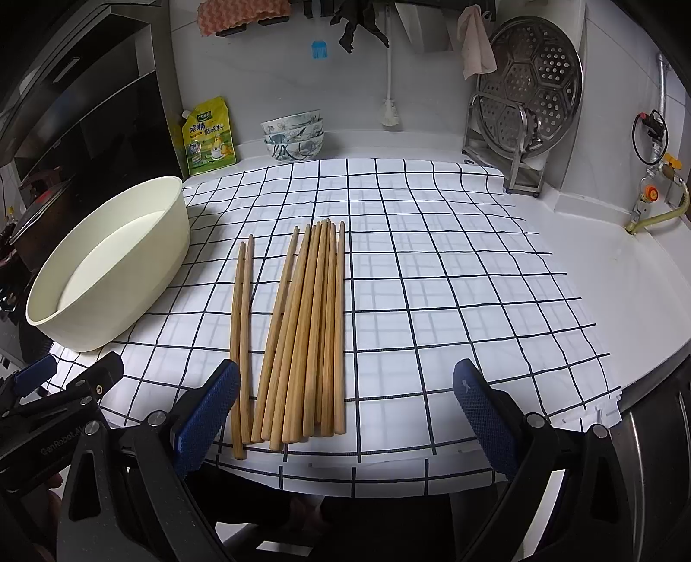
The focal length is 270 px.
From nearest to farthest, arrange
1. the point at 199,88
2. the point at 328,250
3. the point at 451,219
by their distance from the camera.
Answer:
the point at 328,250
the point at 451,219
the point at 199,88

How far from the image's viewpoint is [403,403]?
169mm

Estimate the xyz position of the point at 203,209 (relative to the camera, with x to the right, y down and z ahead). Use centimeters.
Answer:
(-23.7, -14.1, 37.6)

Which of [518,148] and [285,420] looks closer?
[285,420]

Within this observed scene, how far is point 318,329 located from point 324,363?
0.031 metres

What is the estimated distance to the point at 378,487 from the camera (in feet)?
0.443

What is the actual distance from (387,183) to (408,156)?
171 millimetres

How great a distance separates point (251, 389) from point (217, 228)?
0.246 m

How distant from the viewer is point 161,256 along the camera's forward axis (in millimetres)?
222

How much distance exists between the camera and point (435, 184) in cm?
39.0

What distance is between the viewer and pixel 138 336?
210 mm

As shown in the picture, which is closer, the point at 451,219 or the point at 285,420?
the point at 285,420

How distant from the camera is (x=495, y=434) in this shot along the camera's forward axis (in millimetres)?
67

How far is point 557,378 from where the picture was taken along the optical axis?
0.163 metres

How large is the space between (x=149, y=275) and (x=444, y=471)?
302mm

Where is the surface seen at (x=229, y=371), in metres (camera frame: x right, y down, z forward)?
(-0.048, 0.031, 0.097)

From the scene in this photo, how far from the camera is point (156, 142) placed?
1.349 ft
